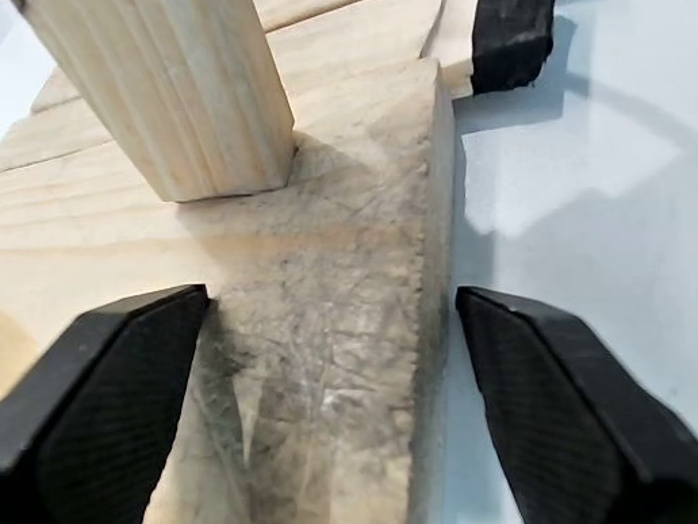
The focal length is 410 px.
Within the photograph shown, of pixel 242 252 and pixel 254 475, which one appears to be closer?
pixel 254 475

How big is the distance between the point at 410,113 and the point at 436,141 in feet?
0.033

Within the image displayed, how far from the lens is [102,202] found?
13.5 centimetres

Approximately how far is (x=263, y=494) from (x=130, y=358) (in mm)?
35

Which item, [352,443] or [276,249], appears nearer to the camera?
[352,443]

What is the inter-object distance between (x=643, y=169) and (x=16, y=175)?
231mm

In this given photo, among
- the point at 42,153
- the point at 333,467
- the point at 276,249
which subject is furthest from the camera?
the point at 42,153

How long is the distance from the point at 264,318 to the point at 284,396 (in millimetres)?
18

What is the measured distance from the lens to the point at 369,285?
3.37 inches

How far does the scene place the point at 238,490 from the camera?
0.077 meters

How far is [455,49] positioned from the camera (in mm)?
126

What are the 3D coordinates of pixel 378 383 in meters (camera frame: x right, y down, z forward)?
(0.005, 0.023, 0.076)

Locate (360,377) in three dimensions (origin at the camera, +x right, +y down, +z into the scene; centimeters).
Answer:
(0.2, 2.2, 7.8)

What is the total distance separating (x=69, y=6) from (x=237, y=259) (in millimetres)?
62

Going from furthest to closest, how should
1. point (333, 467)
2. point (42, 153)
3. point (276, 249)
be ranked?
point (42, 153)
point (276, 249)
point (333, 467)

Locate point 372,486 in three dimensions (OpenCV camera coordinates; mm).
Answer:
(4, 38, 69)

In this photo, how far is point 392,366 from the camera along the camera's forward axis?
7.7 centimetres

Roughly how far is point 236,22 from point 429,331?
7.5cm

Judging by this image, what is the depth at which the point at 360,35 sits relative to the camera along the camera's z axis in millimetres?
135

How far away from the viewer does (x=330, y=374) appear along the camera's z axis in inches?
3.16

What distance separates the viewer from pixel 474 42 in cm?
12.7

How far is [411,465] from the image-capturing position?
0.229 ft
